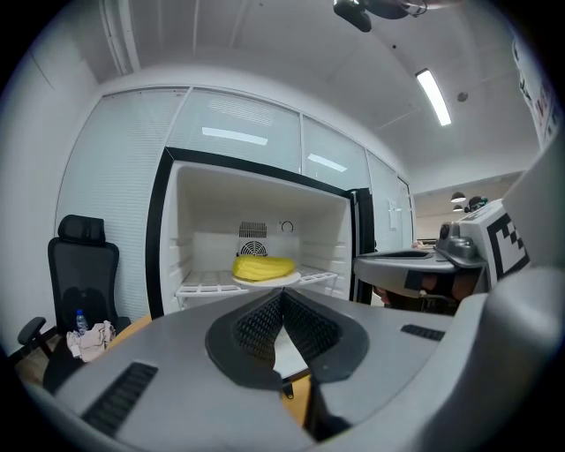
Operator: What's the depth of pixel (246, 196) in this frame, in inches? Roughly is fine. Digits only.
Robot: 11
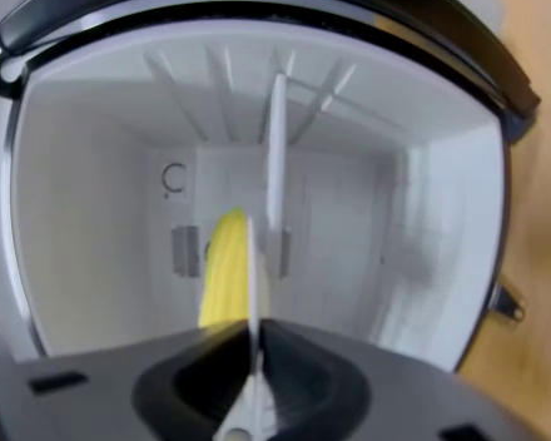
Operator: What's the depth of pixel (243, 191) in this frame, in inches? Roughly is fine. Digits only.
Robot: 11
